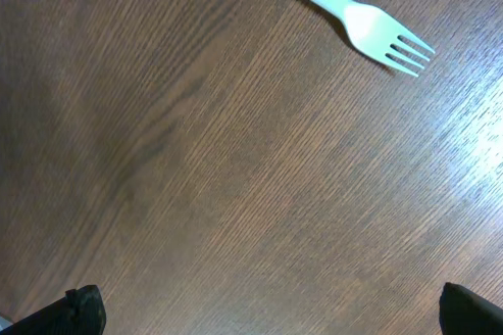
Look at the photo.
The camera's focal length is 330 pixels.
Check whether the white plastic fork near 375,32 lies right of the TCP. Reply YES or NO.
YES

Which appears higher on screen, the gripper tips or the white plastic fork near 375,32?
The white plastic fork near 375,32 is higher in the image.

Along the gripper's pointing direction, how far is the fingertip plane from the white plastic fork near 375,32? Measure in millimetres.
Close to 152 mm.

